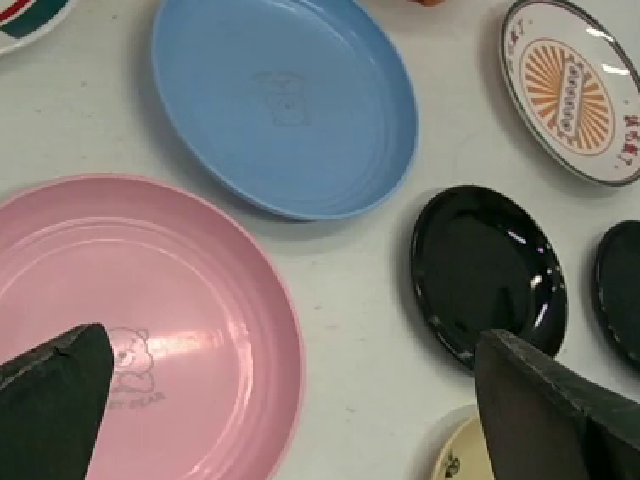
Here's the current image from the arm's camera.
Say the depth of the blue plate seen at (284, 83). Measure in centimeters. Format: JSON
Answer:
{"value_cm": 47.3}
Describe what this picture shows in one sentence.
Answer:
Several plates in different colours, including pink, blue and black ones, are spread out on a pale surface beneath two dark gripper fingers.
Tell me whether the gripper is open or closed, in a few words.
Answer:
The gripper is open.
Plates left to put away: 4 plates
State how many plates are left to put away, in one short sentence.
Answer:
There are 4 plates left to put away.
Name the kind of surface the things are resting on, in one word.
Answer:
Table
